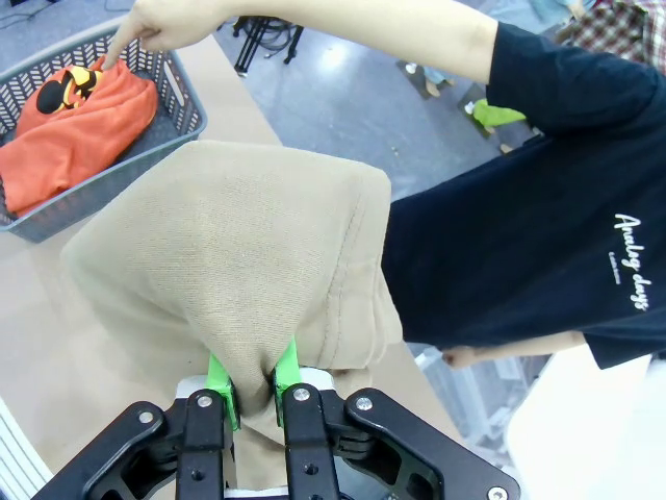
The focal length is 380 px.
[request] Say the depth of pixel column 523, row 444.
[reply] ~56.5 cm
